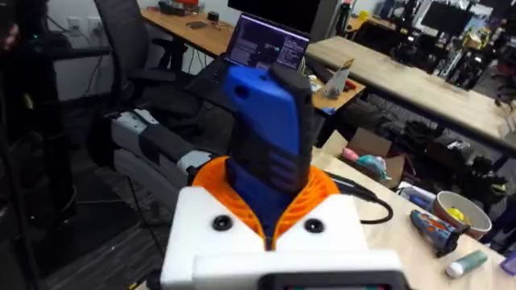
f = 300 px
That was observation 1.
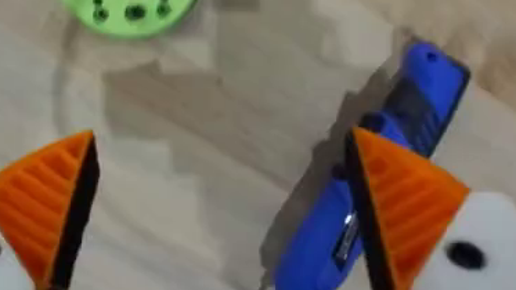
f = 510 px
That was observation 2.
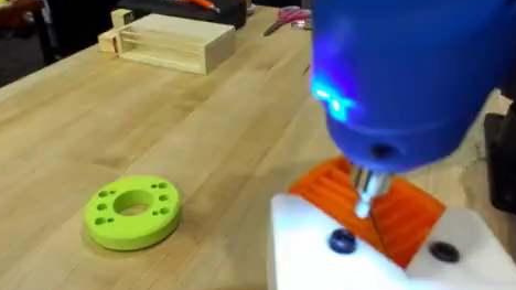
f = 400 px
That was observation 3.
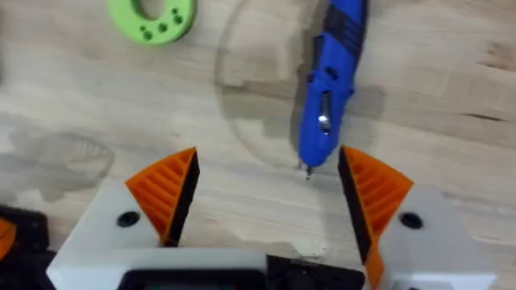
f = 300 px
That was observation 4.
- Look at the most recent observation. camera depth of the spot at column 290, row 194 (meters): 0.42
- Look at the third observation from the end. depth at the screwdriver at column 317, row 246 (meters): 0.34
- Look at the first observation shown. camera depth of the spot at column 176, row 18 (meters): 2.03
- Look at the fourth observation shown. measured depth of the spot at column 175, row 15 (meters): 0.31
